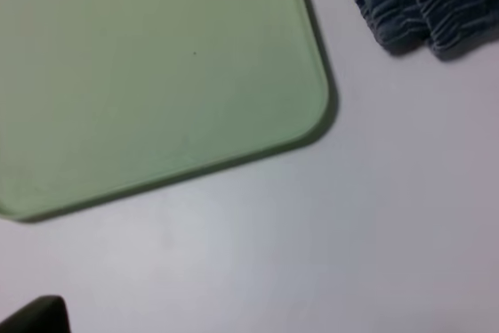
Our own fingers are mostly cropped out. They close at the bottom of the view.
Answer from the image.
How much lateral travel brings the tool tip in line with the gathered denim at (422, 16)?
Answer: 8.8 cm to the right
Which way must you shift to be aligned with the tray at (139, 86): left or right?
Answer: Left
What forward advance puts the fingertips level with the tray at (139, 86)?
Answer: 27.5 cm
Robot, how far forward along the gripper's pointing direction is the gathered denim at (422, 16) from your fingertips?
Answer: 22.5 cm
